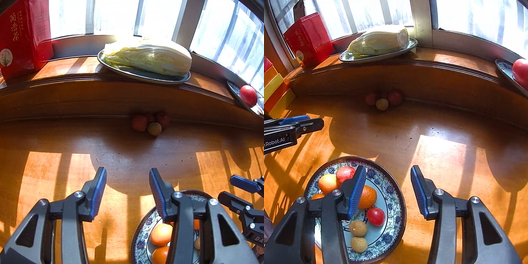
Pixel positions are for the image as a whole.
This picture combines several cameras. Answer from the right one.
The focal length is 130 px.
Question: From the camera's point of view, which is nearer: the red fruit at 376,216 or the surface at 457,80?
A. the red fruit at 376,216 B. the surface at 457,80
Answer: A

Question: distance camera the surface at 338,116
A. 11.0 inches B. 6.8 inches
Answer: A

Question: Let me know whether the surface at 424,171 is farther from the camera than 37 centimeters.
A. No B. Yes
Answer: A

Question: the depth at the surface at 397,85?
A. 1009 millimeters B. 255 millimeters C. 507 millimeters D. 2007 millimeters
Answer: B

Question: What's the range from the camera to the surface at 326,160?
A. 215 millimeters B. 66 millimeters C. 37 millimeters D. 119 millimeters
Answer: A

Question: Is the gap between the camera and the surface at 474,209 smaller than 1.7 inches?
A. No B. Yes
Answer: A

